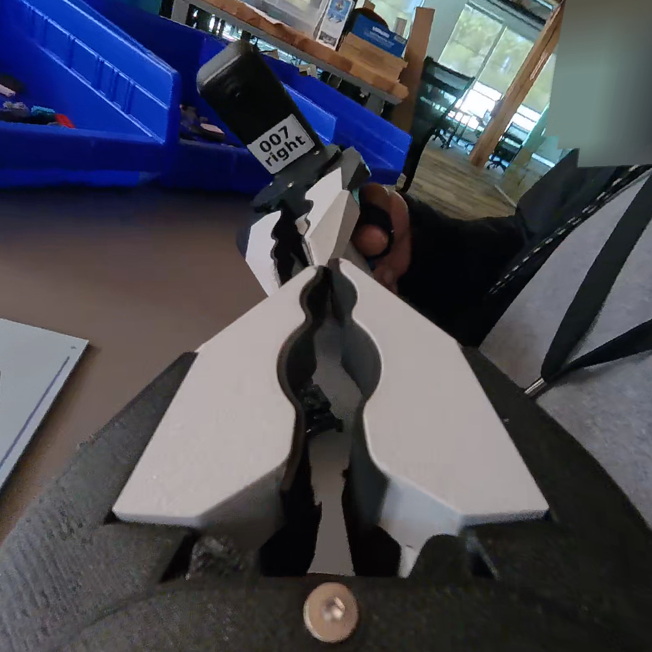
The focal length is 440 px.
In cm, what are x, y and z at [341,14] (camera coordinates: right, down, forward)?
(5.2, -104.4, 144.6)

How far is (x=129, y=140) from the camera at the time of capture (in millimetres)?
337

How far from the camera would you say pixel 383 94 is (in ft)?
5.111

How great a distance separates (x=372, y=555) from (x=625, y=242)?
0.238 m

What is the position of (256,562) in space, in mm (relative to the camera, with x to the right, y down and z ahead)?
(-28, 96, 184)

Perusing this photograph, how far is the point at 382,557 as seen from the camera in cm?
20.2

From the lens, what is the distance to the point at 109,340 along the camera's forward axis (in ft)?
0.806

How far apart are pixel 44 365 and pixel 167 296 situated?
0.094 meters

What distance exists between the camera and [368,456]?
73 mm

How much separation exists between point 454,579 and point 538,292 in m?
0.304

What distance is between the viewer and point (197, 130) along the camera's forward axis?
568mm

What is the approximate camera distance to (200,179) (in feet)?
1.391

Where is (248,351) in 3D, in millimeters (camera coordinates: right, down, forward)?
(-17, 5, 95)

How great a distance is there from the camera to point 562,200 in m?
0.378

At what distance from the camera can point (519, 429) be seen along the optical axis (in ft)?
0.254
